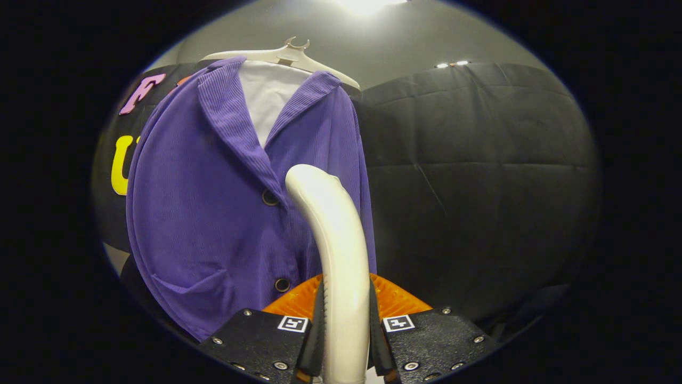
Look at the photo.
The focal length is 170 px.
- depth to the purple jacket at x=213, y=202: 14.4 centimeters
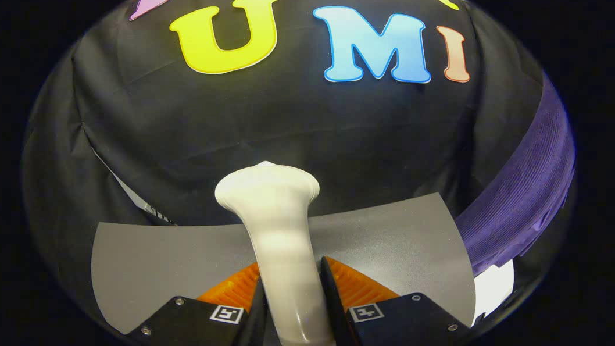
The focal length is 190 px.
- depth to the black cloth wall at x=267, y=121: 54.5 centimeters
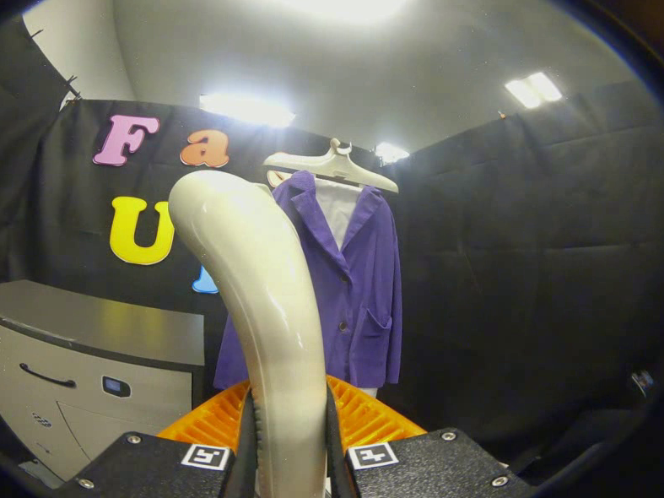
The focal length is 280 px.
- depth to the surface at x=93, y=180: 77.4 centimeters
